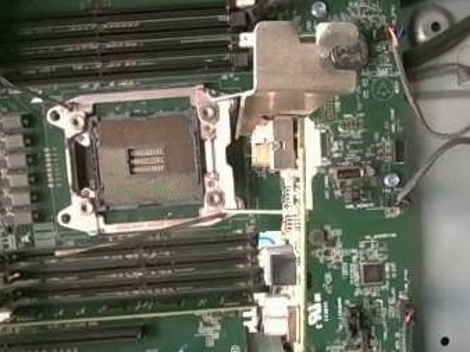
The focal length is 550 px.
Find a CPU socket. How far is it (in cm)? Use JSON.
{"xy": [146, 157], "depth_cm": 29.8}
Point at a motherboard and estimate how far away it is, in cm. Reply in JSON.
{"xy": [88, 238], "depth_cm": 30.2}
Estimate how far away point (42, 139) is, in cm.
29.7
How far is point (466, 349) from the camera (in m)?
0.333
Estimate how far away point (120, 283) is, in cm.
30.3
